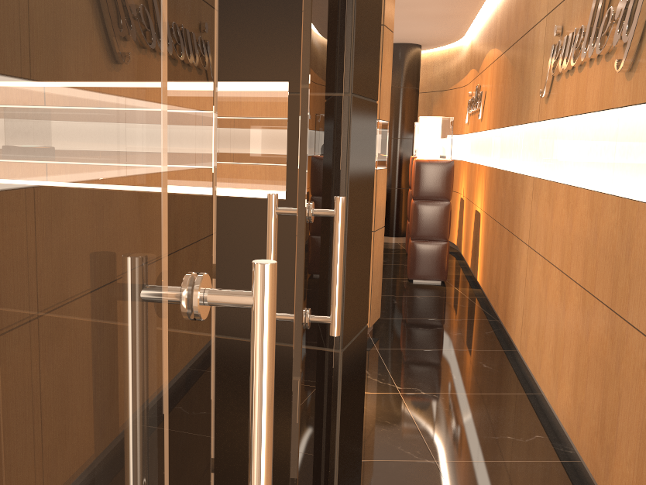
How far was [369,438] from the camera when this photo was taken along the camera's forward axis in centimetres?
389

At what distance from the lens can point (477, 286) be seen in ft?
27.4

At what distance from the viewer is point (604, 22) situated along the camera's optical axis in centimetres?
338

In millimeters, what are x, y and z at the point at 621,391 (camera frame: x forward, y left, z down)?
(2983, -1285, 643)

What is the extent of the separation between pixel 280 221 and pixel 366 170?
1.30ft

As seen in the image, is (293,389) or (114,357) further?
(293,389)

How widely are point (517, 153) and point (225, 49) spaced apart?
4.08 meters

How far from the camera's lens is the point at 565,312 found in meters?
3.99

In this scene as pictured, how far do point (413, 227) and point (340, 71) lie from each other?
629cm

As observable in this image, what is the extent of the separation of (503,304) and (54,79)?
614cm

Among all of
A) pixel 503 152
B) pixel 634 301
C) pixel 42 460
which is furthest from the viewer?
pixel 503 152

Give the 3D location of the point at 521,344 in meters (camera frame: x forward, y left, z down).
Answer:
(5.26, -1.51, 0.78)

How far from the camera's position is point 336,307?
1546 mm

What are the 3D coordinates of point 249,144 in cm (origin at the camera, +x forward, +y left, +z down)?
(240, 26, -34)

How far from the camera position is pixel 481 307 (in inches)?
284

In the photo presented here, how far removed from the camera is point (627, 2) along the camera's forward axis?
10.0 feet

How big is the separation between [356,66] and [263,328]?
1783mm

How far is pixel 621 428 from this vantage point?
9.71ft

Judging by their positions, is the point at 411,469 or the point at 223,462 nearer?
the point at 223,462

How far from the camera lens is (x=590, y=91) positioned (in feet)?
12.2

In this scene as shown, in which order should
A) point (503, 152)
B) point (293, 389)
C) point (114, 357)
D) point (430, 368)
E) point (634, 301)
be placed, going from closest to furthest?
1. point (114, 357)
2. point (293, 389)
3. point (634, 301)
4. point (430, 368)
5. point (503, 152)

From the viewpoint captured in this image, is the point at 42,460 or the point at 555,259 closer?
the point at 42,460

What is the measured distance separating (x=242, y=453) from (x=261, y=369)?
2.02 metres
